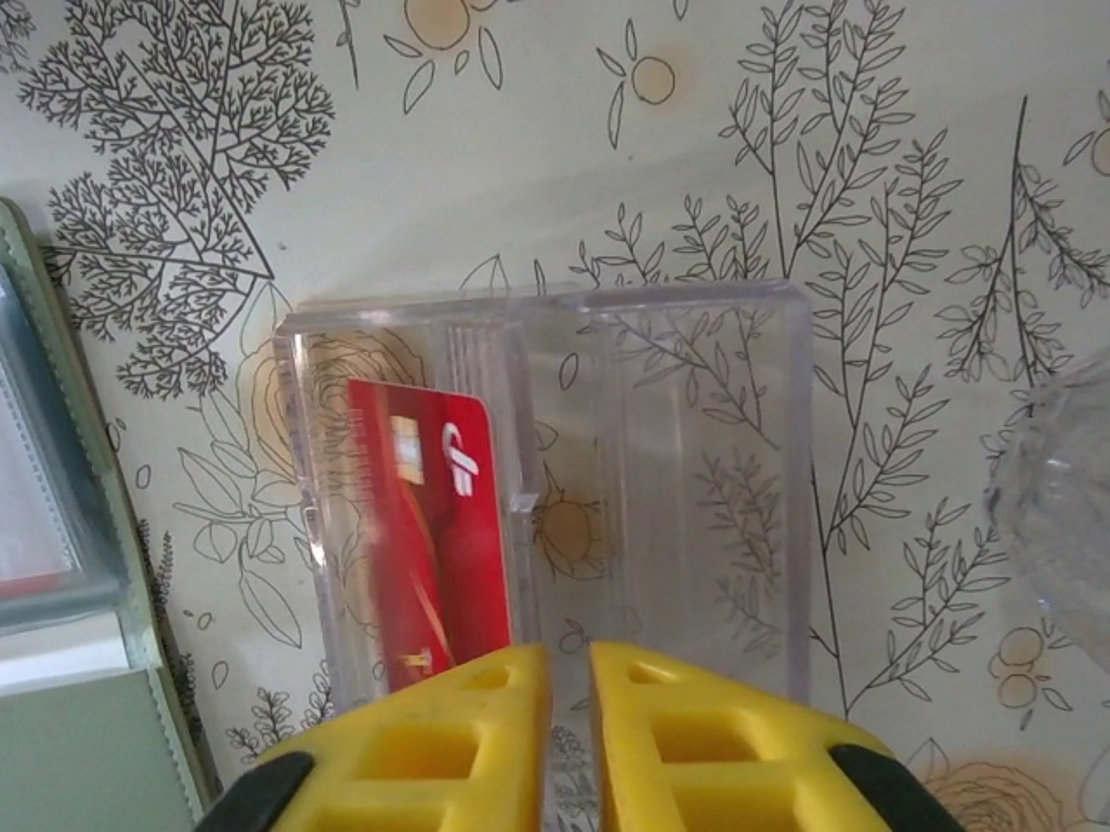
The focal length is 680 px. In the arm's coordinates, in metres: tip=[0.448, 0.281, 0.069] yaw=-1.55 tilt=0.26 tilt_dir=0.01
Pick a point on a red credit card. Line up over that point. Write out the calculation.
Red credit card: at (436, 539)
Going straight down, the gripper lands at: (563, 541)
Offset right in the image: about -0.022 m
Offset up in the image: about 0.011 m
Image right, in the arm's axes = (cos(yaw), sin(yaw)) = (cos(-1.55), sin(-1.55)) = (0.021, -1.000)
Image up, in the arm's axes = (-sin(yaw), cos(yaw)) = (1.000, 0.021)
Move = offset right * image right + offset up * image up = -0.022 * (0.021, -1.000) + 0.011 * (1.000, 0.021) = (0.011, 0.022) m
Target = tip + move = (0.448, 0.281) + (0.011, 0.022) = (0.459, 0.303) m
Length of the move = sqrt(0.011^2 + 0.022^2) = 0.025 m
Lined up already (within 0.02 m)? 0.025 >= 0.02, so no
